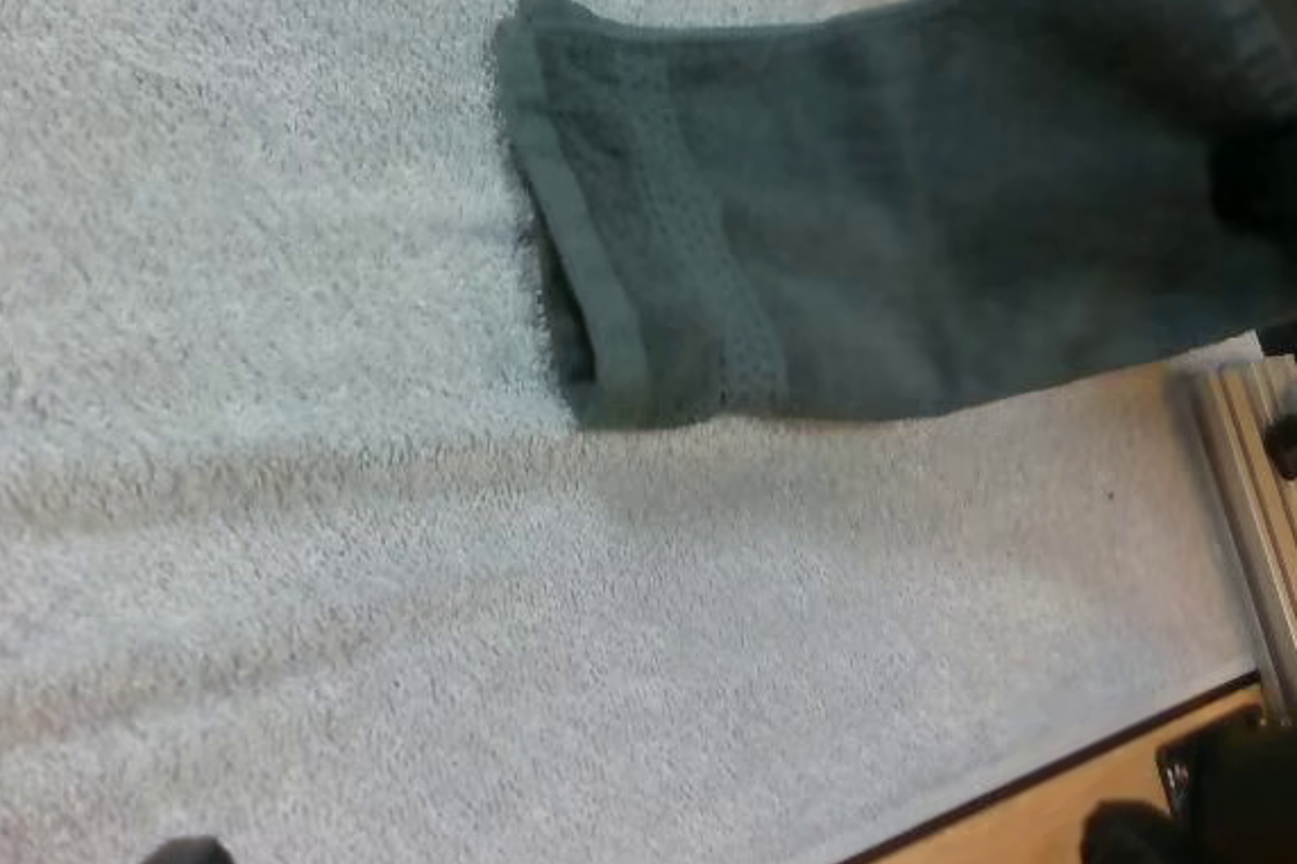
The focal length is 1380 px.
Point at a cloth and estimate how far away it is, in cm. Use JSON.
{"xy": [926, 205], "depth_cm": 45.3}
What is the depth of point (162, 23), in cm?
31.5
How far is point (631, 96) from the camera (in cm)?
40.1
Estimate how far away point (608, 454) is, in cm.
37.4
